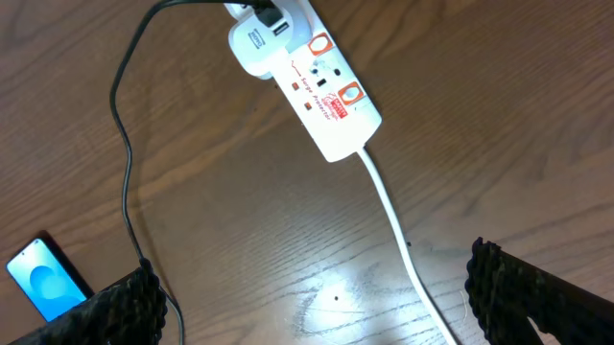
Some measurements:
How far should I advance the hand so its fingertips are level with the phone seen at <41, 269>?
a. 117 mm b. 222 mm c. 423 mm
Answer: b
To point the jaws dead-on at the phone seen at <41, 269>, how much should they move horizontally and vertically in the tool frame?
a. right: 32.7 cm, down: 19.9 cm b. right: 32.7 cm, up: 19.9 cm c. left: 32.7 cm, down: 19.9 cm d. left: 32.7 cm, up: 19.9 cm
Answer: c
